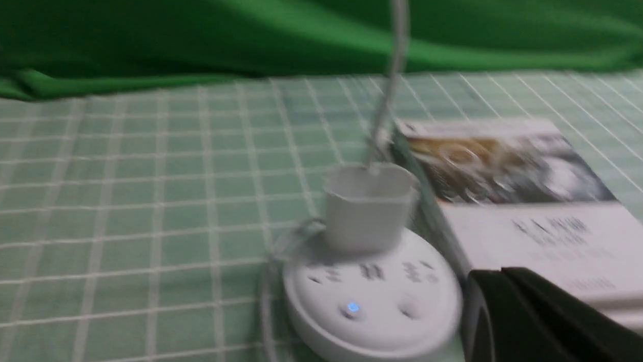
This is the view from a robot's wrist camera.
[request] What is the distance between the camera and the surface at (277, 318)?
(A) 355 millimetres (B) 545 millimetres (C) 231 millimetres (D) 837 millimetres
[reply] (A)
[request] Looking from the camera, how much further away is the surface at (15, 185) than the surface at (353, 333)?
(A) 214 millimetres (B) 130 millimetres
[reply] (B)
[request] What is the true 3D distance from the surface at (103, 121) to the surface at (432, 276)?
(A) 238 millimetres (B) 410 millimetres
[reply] (B)
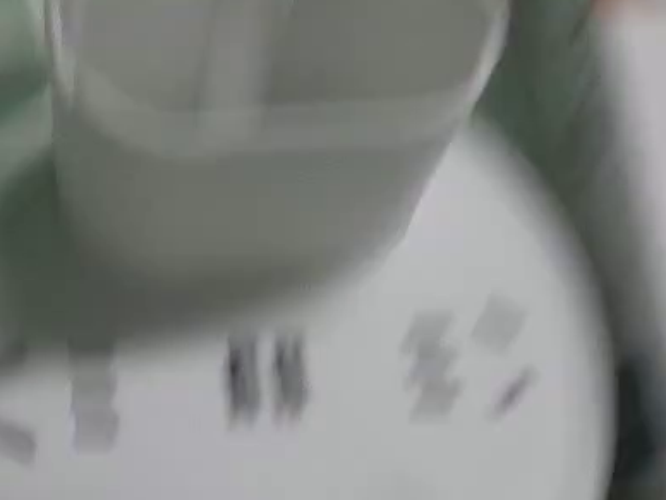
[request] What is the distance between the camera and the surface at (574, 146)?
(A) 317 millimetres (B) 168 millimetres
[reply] (A)
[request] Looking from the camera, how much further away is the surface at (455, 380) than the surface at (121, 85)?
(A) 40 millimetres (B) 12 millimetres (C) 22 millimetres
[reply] (A)
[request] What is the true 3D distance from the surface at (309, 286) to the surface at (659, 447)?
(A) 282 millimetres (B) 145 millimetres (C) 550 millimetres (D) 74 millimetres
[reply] (D)
